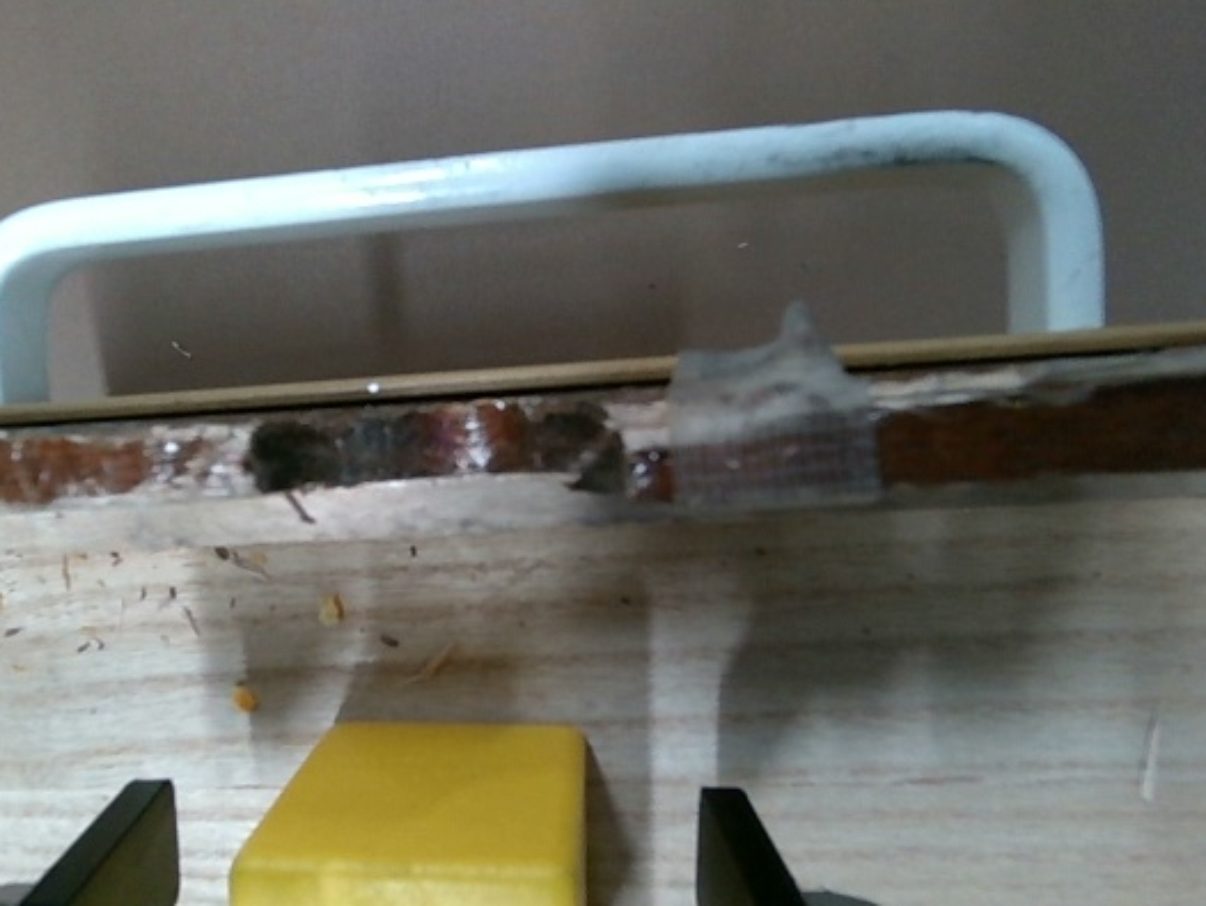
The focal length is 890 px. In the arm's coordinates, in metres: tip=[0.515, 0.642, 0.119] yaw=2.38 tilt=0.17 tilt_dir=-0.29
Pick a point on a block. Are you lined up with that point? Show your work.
Block: at (418, 858)
Going straight down, the gripper lands at: (446, 808)
Error right in the image ≈ 0.003 m
Error up in the image ≈ 0.014 m (measured parallel to the ground, though from here the point appears below the landing spot)
Image right, in the arm's axes = (cos(yaw), sin(yaw)) = (cos(2.38), sin(2.38)) = (-0.724, 0.690)
Image up, in the arm's axes = (-sin(yaw), cos(yaw)) = (-0.690, -0.724)
Move = error right * image right + error up * image up = 0.003 * (-0.724, 0.690) + 0.014 * (-0.690, -0.724) = (-0.012, -0.008) m
Target = tip + move = (0.515, 0.642) + (-0.012, -0.008) = (0.503, 0.634) m
Distance to move = sqrt((-0.012)^2 + (-0.008)^2) = 0.014 m
Lined up (within 0.02 m)? 0.014 < 0.02, so yes
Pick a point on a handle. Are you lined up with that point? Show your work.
Handle: at (500, 170)
Going straight down, the gripper lands at: (446, 808)
Error right in the image ≈ 0.014 m
Error up in the image ≈ 0.110 m
Image right, in the arm's axes = (cos(yaw), sin(yaw)) = (cos(2.38), sin(2.38)) = (-0.724, 0.690)
Image up, in the arm's axes = (-sin(yaw), cos(yaw)) = (-0.690, -0.724)
Move = error right * image right + error up * image up = 0.014 * (-0.724, 0.690) + 0.110 * (-0.690, -0.724) = (-0.086, -0.070) m
Target = tip + move = (0.515, 0.642) + (-0.086, -0.070) = (0.429, 0.572) m
Distance to move = sqrt((-0.086)^2 + (-0.070)^2) = 0.111 m
Lined up (within 0.02 m)? 0.111 >= 0.02, so no
